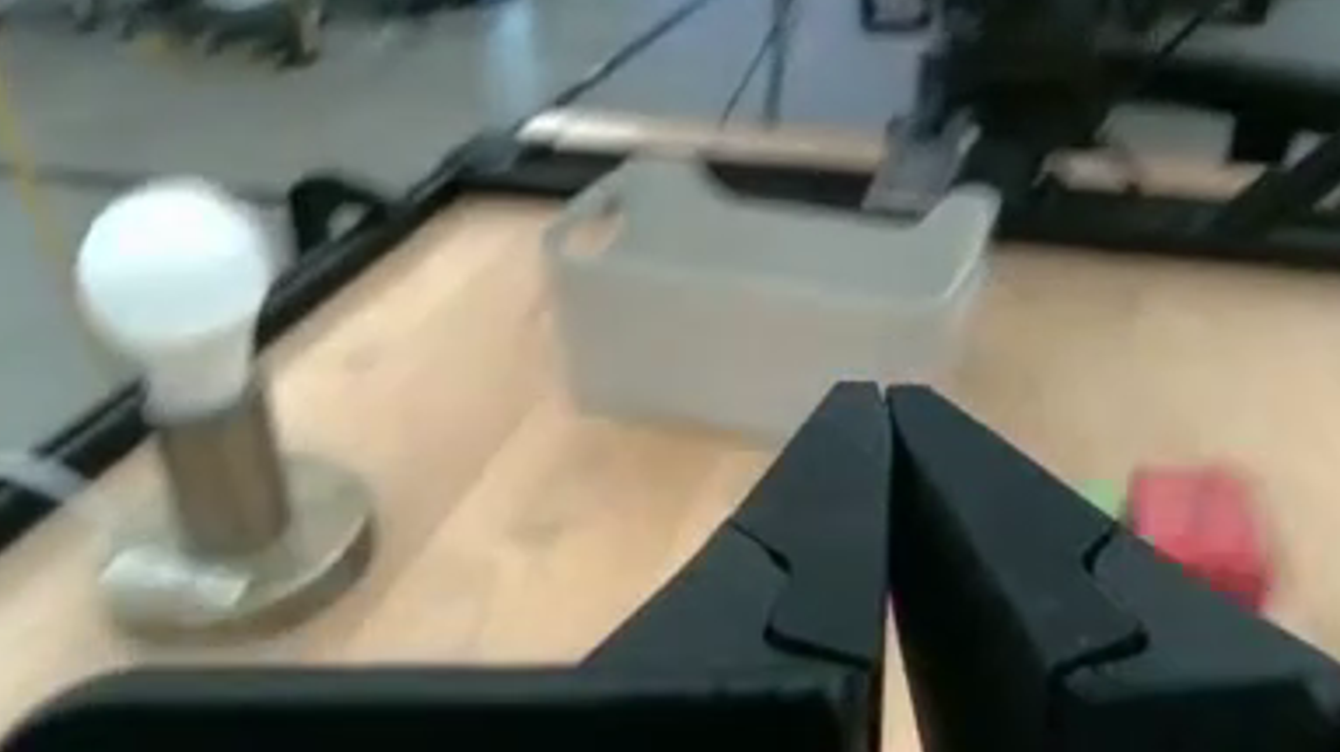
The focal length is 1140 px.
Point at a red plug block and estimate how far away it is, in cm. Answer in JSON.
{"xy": [1194, 508], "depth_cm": 42.2}
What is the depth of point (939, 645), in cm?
8.2
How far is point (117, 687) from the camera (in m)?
0.036
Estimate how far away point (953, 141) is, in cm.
75.7
